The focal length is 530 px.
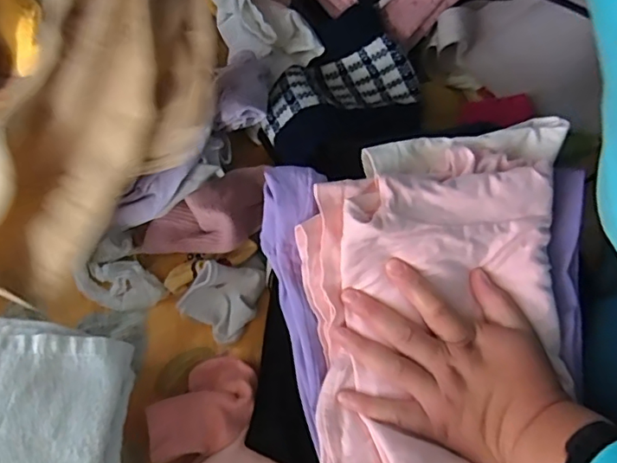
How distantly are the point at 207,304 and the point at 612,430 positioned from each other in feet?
1.02

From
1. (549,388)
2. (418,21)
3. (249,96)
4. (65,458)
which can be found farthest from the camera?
(418,21)

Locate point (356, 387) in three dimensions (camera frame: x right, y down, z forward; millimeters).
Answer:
(34, 115, 394)

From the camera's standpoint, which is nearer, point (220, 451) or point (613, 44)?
point (613, 44)

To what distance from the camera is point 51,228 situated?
15.58 inches

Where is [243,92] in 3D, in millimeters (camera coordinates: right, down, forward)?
(-58, -122, 463)

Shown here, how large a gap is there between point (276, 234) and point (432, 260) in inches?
4.50

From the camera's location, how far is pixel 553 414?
1.174ft

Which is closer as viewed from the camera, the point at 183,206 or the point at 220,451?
the point at 220,451

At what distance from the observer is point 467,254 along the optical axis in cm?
40.2

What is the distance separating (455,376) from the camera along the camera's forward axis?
0.38 meters

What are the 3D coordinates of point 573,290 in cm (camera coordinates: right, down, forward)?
(19.9, 4.5, 42.8)

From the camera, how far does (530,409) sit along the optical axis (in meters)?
0.38

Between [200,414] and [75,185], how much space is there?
21.3 cm

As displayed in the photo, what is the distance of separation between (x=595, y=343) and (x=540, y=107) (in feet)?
0.81

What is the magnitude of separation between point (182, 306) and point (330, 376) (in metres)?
0.16

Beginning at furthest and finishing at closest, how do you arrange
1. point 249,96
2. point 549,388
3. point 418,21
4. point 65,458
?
point 418,21, point 249,96, point 549,388, point 65,458

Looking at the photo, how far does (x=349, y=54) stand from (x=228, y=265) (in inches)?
9.55

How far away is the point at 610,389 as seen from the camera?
40.4 cm

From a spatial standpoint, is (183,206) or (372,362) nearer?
(372,362)

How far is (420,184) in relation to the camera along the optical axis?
382mm

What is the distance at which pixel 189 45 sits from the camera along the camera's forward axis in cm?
36.9

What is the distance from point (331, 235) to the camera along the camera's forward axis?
0.38 m
